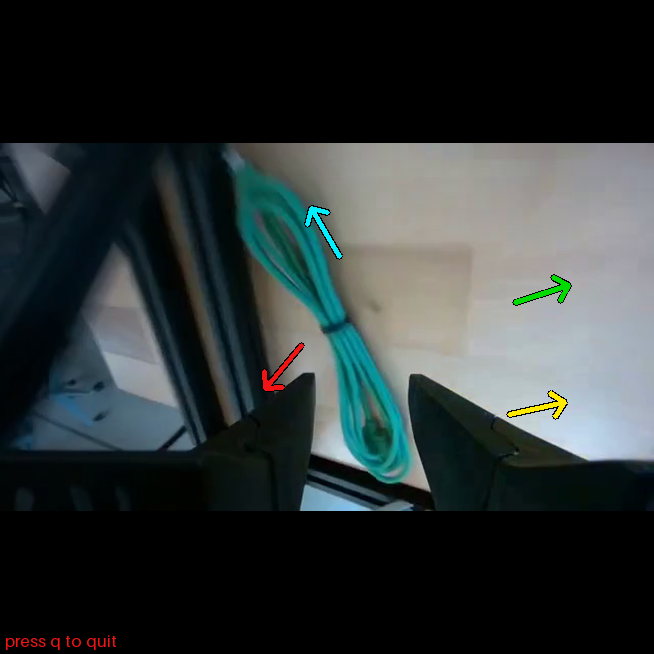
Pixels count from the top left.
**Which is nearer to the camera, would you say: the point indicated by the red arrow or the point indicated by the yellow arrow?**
Should be the point indicated by the yellow arrow.

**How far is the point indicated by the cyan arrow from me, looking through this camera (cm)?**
15.0 centimetres or so.

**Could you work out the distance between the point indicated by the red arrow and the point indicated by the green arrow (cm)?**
Roughly 16.5 centimetres in a straight line.

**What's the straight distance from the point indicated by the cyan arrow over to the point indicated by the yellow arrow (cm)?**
They're about 13.8 centimetres apart.

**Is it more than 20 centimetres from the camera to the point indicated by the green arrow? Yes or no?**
No

